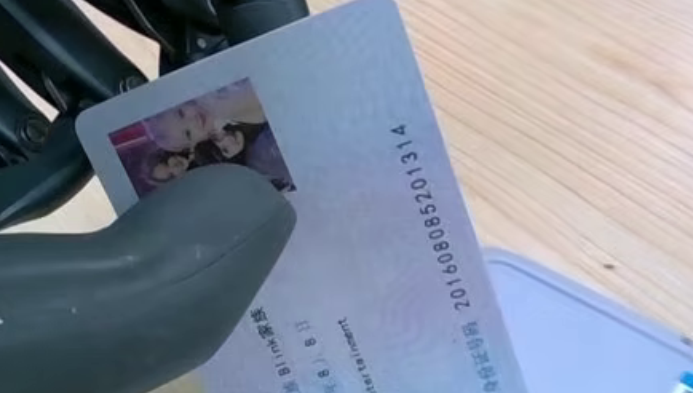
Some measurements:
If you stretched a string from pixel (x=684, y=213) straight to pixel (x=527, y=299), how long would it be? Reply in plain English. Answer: About 5 cm, straight-line.
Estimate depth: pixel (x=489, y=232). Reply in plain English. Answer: 20 cm.
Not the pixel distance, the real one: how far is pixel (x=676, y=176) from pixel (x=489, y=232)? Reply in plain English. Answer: They're about 5 cm apart.
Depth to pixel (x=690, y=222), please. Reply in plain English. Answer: Around 19 cm.
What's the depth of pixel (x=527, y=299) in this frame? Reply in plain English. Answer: The depth is 18 cm.
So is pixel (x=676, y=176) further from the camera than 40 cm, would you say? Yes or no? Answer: no
